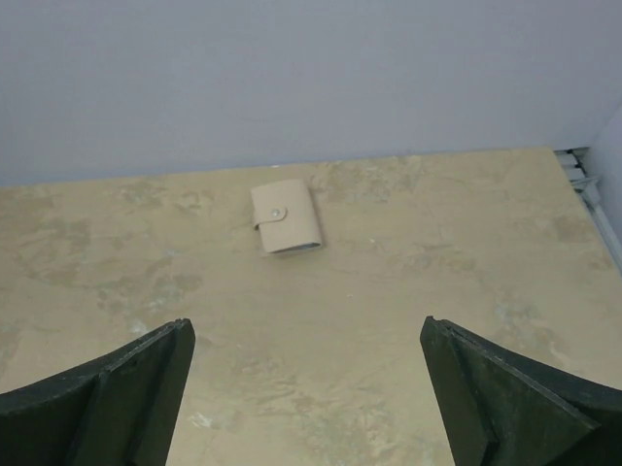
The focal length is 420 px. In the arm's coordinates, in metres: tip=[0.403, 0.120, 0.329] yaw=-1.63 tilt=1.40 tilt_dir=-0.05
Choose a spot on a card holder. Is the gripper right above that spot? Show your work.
Card holder: at (287, 227)
Going straight down, the gripper lands at: (331, 445)
Gap right in the picture ≈ -0.048 m
Gap up in the picture ≈ 0.246 m
Picture right, in the arm's axes = (cos(yaw), sin(yaw)) = (cos(-1.63), sin(-1.63)) = (-0.059, -0.998)
Picture up, in the arm's axes = (-sin(yaw), cos(yaw)) = (0.998, -0.059)
Move = gap right × picture right + gap up × picture up = -0.048 × (-0.059, -0.998) + 0.246 × (0.998, -0.059) = (0.248, 0.033) m
New position = tip + move = (0.403, 0.120) + (0.248, 0.033) = (0.651, 0.153) m
Distance to move = √(0.248² + 0.033²) = 0.250 m
Lined up (within 0.02 m)? 0.250 ≥ 0.02, so no
